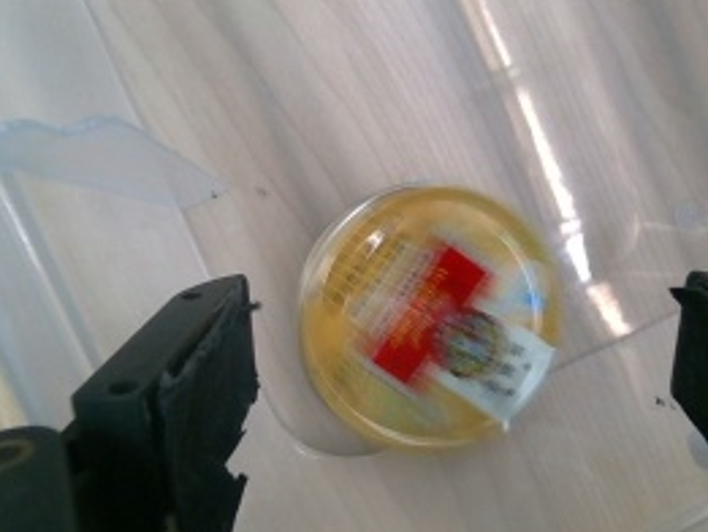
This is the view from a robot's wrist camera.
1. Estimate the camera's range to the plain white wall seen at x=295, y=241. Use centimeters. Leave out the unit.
not in this picture
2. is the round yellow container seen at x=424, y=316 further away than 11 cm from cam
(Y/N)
Y
